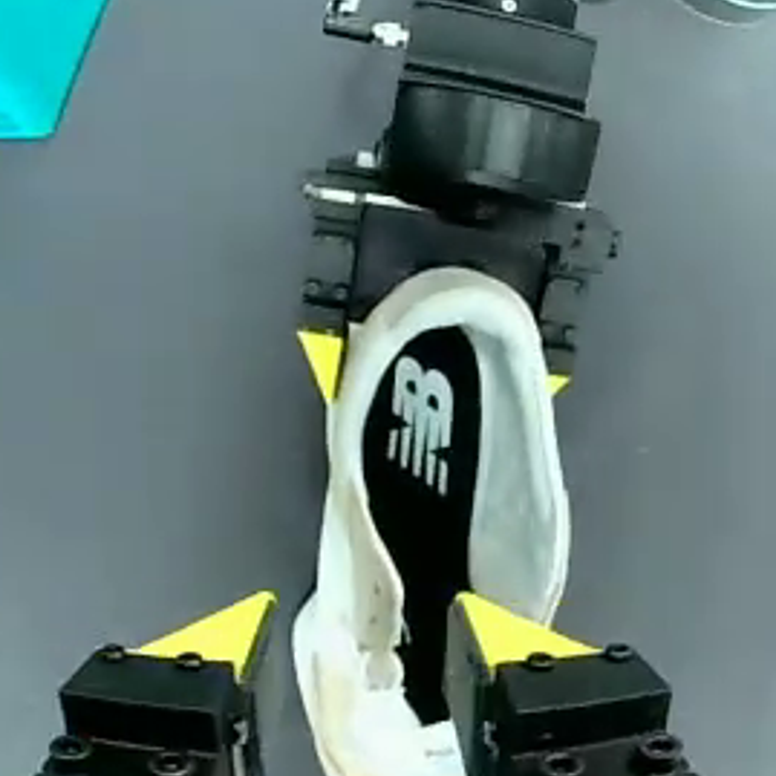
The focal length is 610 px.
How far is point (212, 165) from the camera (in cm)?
31.9
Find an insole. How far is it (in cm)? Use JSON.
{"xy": [419, 451], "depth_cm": 26.8}
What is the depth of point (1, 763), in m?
0.26
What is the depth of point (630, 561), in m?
0.31
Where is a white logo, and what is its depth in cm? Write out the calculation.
Pixel: (419, 393)
Edge pixels: (415, 477), (425, 371)
Size in pixels = √((425 - 415)² + (477 - 371)²) = 106 px
Real size ≈ 4.7 cm
Depth = focal length × real size / size in pixels = 610 × 4.7 / 106 = 27.0 cm
